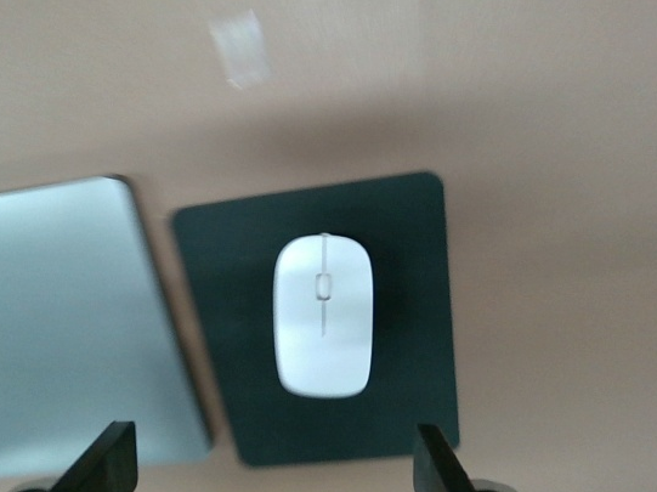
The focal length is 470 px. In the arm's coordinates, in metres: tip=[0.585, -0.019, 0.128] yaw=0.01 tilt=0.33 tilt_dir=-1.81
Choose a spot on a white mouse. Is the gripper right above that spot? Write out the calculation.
White mouse: at (322, 287)
Where the gripper would land: (305, 278)
Offset right in the picture ≈ 0.010 m
Offset up in the picture ≈ -0.005 m
Picture right, in the arm's axes = (cos(yaw), sin(yaw)) = (cos(0.01), sin(0.01)) = (1.000, 0.010)
Picture up, in the arm's axes = (-sin(yaw), cos(yaw)) = (-0.010, 1.000)
Move = offset right · picture right + offset up · picture up = 0.010 · (1.000, 0.010) + (-0.005) · (-0.010, 1.000) = (0.010, -0.005) m
Goal = tip + move = (0.585, -0.019) + (0.010, -0.005) = (0.595, -0.024) m
Distance to move = √(0.010² + (-0.005)²) = 0.011 m
Lined up (within 0.02 m)? 0.011 < 0.02, so yes
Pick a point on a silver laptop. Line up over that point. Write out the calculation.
Silver laptop: at (44, 337)
Where the gripper would land: (305, 278)
Offset right in the picture ≈ -0.173 m
Offset up in the picture ≈ -0.045 m
Picture right, in the arm's axes = (cos(yaw), sin(yaw)) = (cos(0.01), sin(0.01)) = (1.000, 0.010)
Picture up, in the arm's axes = (-sin(yaw), cos(yaw)) = (-0.010, 1.000)
Move = offset right · picture right + offset up · picture up = -0.173 · (1.000, 0.010) + (-0.045) · (-0.010, 1.000) = (-0.173, -0.047) m
Goal = tip + move = (0.585, -0.019) + (-0.173, -0.047) = (0.412, -0.066) m
Distance to move = √((-0.173)² + (-0.047)²) = 0.179 m
Lined up already (within 0.02 m)? 0.179 ≥ 0.02, so no
